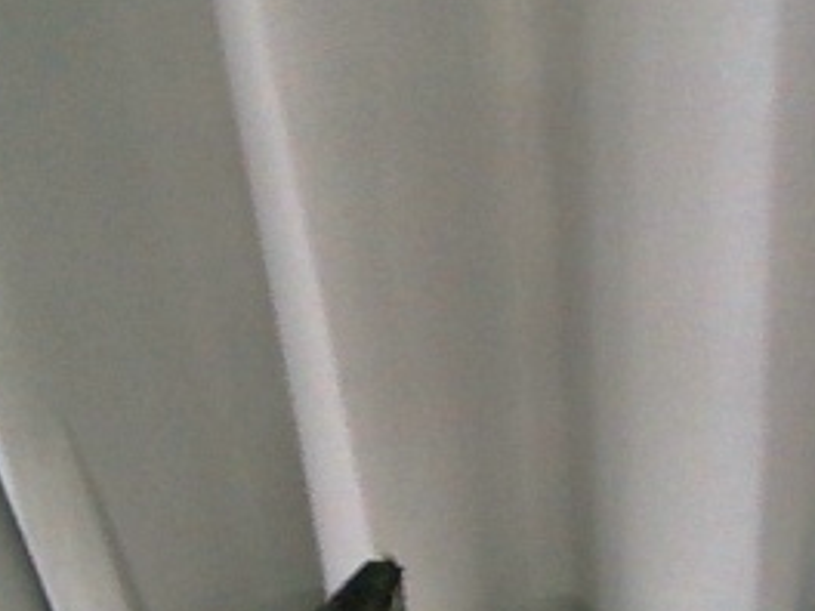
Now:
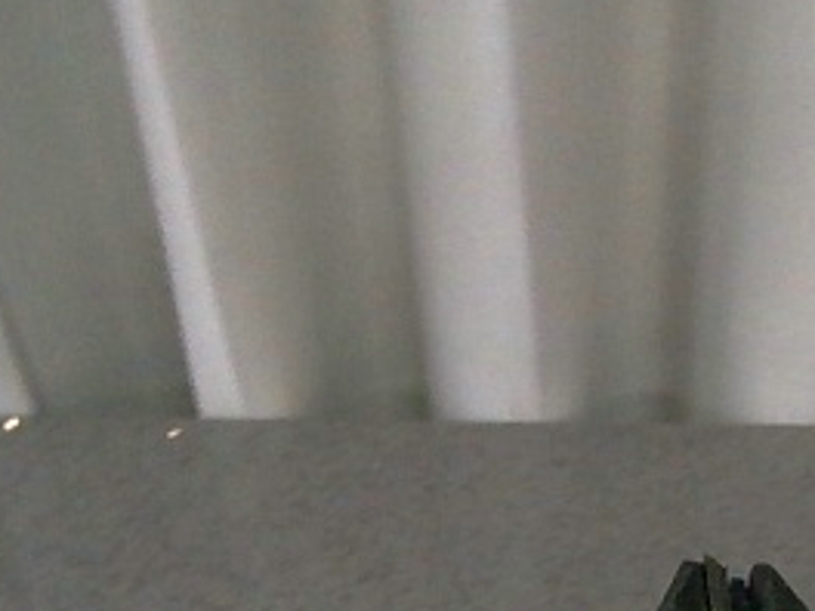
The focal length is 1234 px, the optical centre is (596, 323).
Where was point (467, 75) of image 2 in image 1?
[699, 315]
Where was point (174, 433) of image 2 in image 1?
out of view
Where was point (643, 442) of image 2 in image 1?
out of view
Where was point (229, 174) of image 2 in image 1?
[397, 423]
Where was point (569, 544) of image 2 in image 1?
out of view
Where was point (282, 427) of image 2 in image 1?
out of view
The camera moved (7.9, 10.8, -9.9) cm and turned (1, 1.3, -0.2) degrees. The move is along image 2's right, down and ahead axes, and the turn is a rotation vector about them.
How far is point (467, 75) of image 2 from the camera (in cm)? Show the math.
Match in image 1: (699, 315)
Lens distortion: small
With the camera's turn undone = (699, 315) rotated by (-1, -1.3, 0.2) degrees = (671, 337)
Shift in y = 337 - 75 = 262 px
Pixels from centre = 337 - 323 = 14 px
Depth = (focal length * move down - pixels from centre * move ahead) / shift = (1234 * 10.8 - 14 * (-9.9)) / 262 = (13327.2 - (-138.6)) / 262 = 13465.8 / 262 = 51.4 cm
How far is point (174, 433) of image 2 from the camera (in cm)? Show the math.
Match in image 1: out of view, so can't triangulate
Estimated depth ~ 60.7 cm
